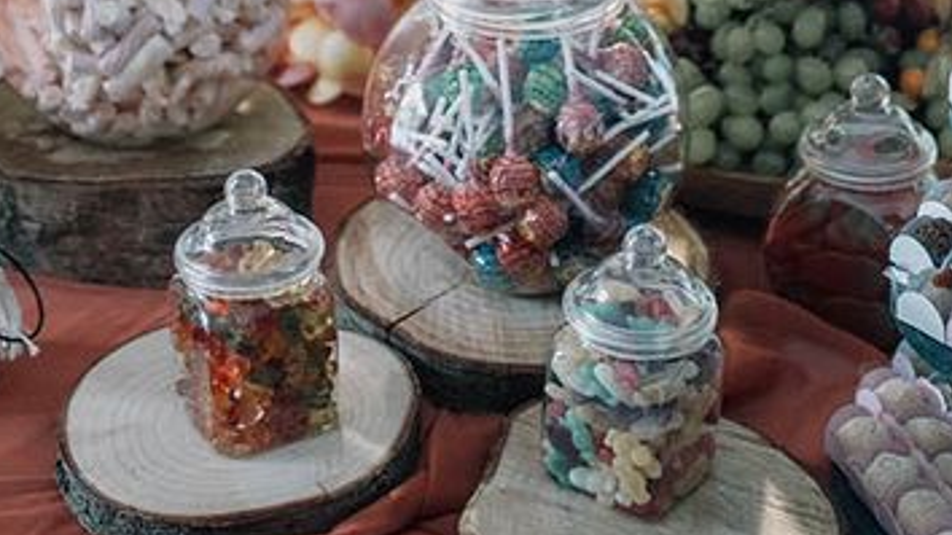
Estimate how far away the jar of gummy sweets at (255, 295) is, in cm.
167.1
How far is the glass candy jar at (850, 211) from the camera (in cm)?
189.1
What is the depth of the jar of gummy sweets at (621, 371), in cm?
160.4
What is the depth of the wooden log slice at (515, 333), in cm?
184.0
